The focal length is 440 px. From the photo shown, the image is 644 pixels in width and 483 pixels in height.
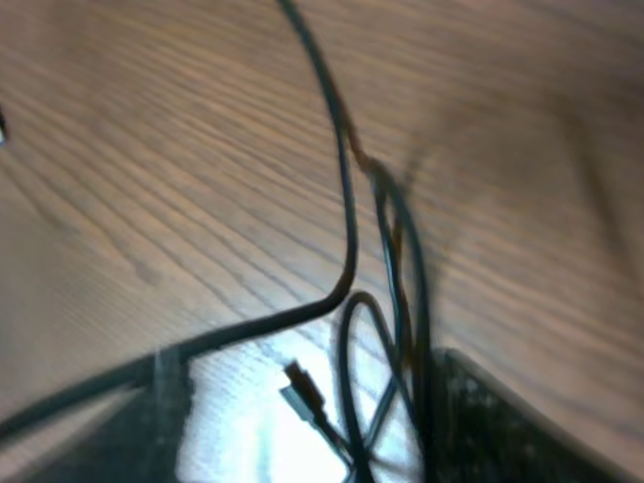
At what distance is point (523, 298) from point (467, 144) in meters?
0.071

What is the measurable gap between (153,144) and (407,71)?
0.482ft

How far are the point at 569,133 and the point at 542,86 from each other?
0.074 feet

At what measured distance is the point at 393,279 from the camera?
207 millimetres

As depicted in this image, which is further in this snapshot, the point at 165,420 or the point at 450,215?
the point at 450,215

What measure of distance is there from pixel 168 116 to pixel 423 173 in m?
0.147

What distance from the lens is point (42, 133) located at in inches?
10.91

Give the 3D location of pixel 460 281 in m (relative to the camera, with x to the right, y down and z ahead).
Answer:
(0.062, 0.018, 0.198)

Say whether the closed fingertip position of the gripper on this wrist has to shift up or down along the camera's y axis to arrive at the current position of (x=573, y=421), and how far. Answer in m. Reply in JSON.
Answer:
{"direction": "down", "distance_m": 0.041}

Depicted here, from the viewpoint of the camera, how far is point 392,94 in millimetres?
205

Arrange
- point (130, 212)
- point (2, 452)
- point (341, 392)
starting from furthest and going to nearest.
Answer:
point (2, 452) → point (130, 212) → point (341, 392)

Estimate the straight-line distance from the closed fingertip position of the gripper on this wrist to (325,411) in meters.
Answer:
0.136

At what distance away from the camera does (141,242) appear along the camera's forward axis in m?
0.254

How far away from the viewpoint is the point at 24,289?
28.8 cm

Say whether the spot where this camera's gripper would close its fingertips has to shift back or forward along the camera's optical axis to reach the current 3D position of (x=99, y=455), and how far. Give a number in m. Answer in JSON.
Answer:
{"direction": "back", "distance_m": 0.038}

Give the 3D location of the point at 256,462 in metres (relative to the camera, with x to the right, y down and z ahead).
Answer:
(-0.035, 0.120, 0.234)

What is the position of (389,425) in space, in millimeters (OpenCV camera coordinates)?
(32, 89, 210)

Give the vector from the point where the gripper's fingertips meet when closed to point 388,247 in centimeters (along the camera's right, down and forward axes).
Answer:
(3.6, -3.2, 11.3)

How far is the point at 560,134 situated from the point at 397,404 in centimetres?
13.9

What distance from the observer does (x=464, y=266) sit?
19.7cm

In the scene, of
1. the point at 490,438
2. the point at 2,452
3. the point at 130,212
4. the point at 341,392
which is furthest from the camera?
the point at 2,452

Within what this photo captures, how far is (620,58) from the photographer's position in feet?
0.577

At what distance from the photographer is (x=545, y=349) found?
0.188 metres

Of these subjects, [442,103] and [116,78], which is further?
[116,78]

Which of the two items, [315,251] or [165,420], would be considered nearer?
[165,420]

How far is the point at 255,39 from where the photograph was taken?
22.6cm

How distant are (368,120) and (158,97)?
0.125m
